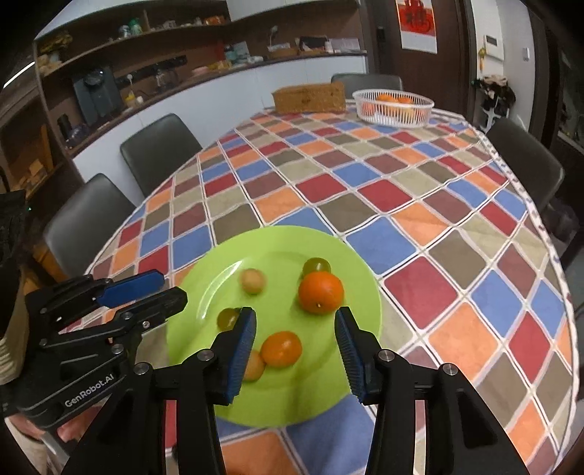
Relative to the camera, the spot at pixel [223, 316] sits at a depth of 200 mm.
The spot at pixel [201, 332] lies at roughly 212 mm from the camera.
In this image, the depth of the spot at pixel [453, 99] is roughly 1345 mm.
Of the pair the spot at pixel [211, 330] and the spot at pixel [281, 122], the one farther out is the spot at pixel [281, 122].
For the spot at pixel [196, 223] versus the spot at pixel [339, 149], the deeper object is the spot at pixel [339, 149].
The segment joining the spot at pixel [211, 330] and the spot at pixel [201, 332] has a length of 11 mm.
